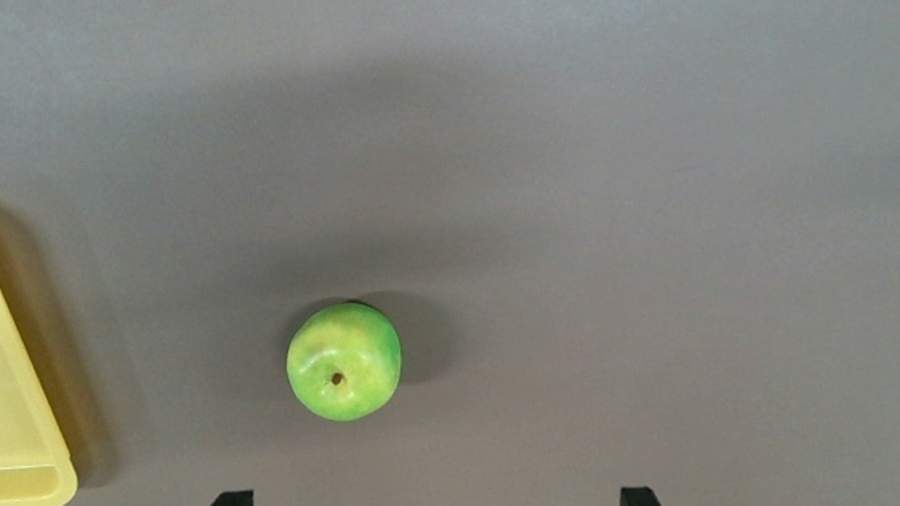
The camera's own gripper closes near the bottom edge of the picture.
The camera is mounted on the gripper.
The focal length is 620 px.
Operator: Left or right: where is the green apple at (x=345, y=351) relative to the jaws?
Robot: I'd say left.
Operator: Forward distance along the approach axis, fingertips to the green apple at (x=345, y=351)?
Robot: 25.1 centimeters more.
